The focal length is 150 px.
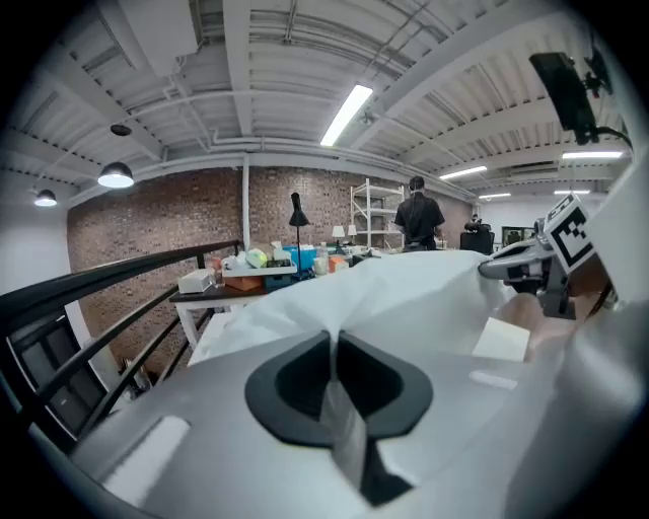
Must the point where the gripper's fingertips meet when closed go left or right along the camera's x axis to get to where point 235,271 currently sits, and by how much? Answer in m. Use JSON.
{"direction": "left", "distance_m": 0.458}

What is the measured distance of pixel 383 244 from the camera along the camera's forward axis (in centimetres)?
367.5

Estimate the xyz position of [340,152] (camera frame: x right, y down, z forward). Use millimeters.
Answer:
(219, -1985, 2612)

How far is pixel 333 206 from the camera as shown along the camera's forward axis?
3.111 metres

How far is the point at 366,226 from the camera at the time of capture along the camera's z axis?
3.394 m

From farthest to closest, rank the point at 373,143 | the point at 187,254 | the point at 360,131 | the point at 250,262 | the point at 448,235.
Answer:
1. the point at 448,235
2. the point at 373,143
3. the point at 360,131
4. the point at 187,254
5. the point at 250,262

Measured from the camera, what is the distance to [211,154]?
81.66 inches

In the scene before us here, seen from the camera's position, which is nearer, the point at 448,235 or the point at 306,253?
the point at 306,253

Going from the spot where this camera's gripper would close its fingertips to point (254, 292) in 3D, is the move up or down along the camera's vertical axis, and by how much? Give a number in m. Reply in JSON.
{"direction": "down", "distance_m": 0.130}

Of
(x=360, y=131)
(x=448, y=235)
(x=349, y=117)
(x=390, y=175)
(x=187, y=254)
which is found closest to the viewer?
(x=187, y=254)

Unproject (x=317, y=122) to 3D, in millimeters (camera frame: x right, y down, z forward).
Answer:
(-186, -2301, 2138)

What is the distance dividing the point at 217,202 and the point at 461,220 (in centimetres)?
748.0

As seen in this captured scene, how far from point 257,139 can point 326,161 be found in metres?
1.449

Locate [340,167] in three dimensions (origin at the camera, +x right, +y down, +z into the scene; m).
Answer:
(0.247, -1.905, 3.037)

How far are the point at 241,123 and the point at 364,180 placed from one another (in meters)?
2.674

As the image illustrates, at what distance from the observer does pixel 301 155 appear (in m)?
2.740

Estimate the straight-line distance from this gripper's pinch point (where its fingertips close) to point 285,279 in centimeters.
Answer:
72.0

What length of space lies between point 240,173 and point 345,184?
6.970 feet

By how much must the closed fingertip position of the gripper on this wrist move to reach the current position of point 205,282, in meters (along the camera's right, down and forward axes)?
(-0.689, 0.092, 0.599)

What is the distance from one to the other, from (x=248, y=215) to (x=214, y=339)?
2723 millimetres

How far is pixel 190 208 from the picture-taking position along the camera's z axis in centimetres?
219.2

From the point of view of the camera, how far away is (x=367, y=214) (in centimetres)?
270.9

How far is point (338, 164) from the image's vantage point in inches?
118.55

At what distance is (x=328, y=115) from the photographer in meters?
1.960

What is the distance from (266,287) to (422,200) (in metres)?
1.590

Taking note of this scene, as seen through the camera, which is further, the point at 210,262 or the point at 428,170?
the point at 428,170

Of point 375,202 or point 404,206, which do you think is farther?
point 375,202
